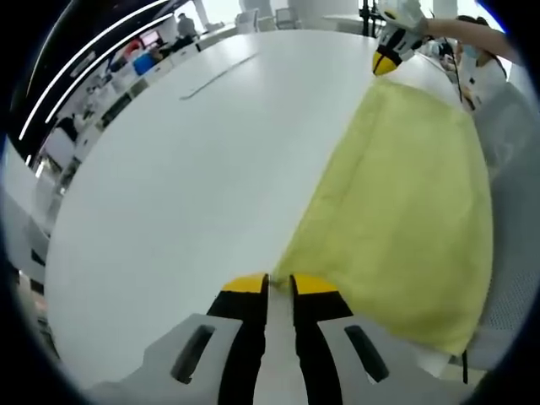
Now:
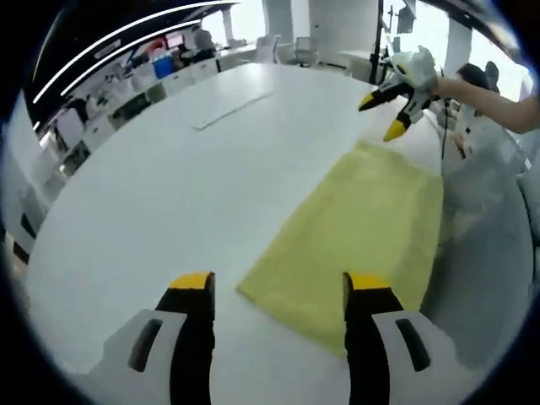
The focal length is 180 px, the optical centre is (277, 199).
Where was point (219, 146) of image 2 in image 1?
[213, 104]
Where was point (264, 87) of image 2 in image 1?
[253, 48]
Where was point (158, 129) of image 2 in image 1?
[143, 113]
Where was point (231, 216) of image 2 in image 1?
[242, 176]
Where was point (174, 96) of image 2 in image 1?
[157, 82]
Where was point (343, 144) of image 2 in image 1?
[361, 82]
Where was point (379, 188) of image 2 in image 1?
[418, 123]
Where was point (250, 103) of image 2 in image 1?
[241, 62]
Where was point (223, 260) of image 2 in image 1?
[239, 240]
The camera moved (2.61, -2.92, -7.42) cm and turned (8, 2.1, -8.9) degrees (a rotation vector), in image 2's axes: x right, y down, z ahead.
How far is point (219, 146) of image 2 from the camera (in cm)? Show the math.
Same point in image 1: (213, 104)
Lens distortion: too large to triangulate
Estimated depth: about 36.3 cm
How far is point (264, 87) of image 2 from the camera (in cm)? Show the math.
Same point in image 1: (253, 48)
Lens distortion: too large to triangulate
Estimated depth: about 59.2 cm
